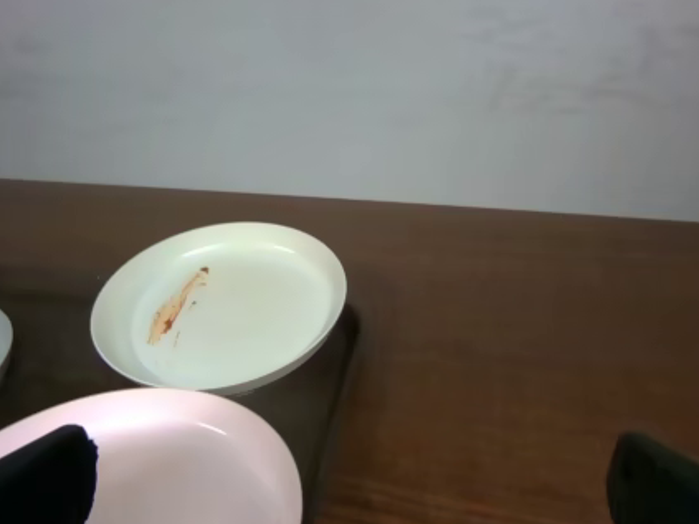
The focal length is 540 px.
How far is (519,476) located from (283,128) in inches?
17.96

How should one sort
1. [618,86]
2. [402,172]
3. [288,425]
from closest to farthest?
[288,425] < [618,86] < [402,172]

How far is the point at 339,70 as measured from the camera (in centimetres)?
57.4

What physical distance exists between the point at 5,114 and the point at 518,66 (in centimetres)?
63.3

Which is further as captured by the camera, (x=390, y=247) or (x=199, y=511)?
(x=390, y=247)

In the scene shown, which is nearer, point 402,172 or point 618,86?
point 618,86

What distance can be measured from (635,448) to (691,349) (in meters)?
0.362

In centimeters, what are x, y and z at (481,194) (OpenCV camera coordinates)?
(14.9, -7.7, 60.6)

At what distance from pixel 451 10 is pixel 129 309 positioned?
1.340 feet

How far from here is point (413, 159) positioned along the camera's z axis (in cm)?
60.4

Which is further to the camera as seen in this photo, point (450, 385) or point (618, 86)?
point (618, 86)

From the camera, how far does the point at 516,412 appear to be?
1.100 ft

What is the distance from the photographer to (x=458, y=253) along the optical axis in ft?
1.699

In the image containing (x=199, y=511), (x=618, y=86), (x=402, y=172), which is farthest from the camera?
(x=402, y=172)

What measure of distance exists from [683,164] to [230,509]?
1.766ft

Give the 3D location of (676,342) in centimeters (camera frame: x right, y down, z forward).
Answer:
(24.1, 5.9, 39.2)

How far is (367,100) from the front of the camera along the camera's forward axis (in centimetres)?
58.3

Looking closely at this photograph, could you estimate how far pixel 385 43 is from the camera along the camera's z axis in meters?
0.552

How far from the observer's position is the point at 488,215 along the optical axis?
1.948 ft

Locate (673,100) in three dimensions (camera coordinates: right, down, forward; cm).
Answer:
(31.8, -15.9, 52.1)

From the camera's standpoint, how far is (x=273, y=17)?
0.563 metres

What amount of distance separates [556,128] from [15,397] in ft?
1.749

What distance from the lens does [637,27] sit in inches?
19.64
